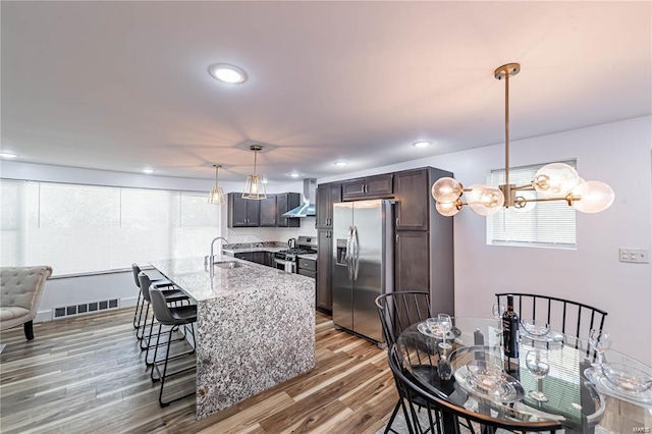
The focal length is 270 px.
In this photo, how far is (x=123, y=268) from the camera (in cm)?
482

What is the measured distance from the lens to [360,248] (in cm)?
351

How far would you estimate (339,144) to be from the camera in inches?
120

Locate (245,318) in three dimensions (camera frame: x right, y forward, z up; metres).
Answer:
(-0.69, 2.26, -0.86)

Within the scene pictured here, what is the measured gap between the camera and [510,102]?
200cm

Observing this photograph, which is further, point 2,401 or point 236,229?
point 236,229

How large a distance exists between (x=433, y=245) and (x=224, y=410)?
2.57 metres

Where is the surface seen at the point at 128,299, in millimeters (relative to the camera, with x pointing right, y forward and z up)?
(-3580, 4832, -1489)

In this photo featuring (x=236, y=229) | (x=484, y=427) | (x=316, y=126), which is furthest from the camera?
(x=236, y=229)

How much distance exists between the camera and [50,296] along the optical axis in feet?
13.7

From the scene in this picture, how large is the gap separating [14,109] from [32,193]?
289 cm

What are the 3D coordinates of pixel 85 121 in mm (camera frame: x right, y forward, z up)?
(-2152, 2377, 851)

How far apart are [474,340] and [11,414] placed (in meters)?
3.60

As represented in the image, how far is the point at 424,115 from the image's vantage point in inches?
87.7

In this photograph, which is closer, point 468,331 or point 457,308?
point 468,331

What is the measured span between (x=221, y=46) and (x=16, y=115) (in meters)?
2.24

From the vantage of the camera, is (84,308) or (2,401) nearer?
(2,401)

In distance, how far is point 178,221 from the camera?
5.45 meters

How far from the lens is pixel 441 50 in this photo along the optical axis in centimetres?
139

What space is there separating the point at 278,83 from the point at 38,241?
4.94m

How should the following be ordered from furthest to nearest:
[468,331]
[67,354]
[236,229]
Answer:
[236,229] → [67,354] → [468,331]

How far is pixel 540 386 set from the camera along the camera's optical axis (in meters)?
1.35

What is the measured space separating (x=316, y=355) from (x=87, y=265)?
427cm
